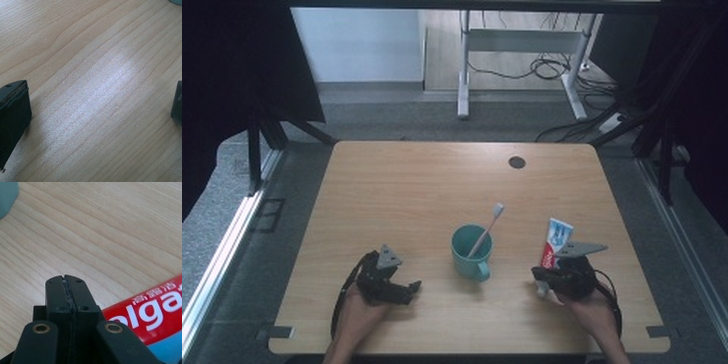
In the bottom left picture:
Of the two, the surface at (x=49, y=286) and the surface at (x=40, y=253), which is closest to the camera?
surface at (x=49, y=286)
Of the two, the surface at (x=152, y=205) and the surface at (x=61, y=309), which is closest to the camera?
surface at (x=61, y=309)
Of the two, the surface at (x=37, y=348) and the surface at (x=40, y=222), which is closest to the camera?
surface at (x=37, y=348)
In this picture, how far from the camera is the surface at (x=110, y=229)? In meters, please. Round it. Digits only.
0.17
